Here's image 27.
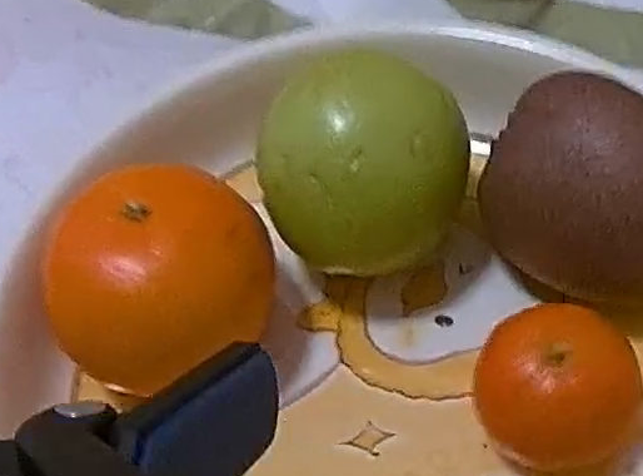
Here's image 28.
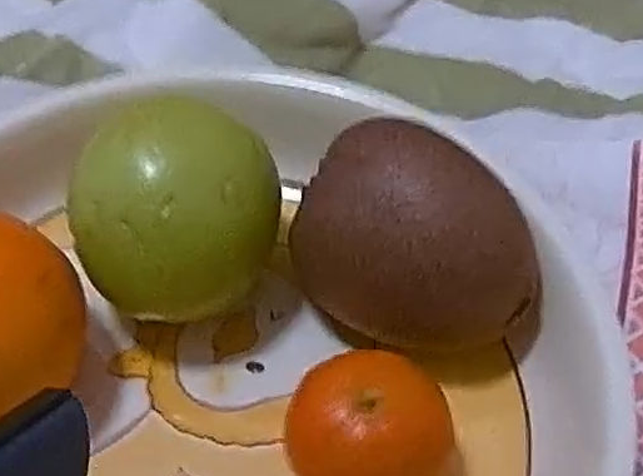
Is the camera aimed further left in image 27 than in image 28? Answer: Yes
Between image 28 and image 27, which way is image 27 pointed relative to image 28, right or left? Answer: Left
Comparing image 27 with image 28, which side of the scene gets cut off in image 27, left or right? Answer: Right
